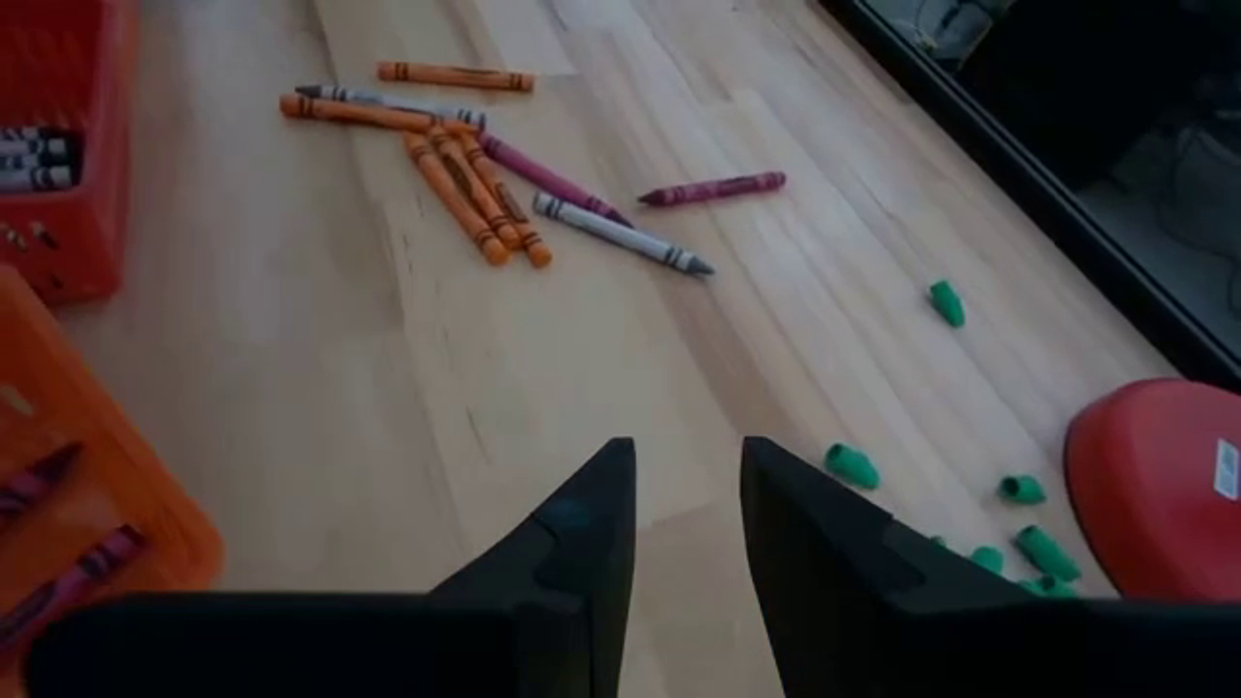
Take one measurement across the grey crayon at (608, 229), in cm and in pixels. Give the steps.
True span ≈ 9.1 cm
Opposite edges: (535, 200), (714, 272)
Span in the image = √((714 − 535)² + (272 − 200)²) = 193 px
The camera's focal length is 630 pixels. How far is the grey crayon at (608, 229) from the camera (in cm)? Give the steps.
Distance from the camera = focal length × true span / span in the image = 630 × 9.1 / 193 = 29.7 cm
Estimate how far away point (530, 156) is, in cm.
32.5
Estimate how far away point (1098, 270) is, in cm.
37.1
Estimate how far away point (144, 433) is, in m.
0.20
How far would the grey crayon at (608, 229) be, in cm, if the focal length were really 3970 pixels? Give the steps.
Distance from the camera = focal length × true span / span in the image = 3970 × 9.1 / 193 = 187.2 cm
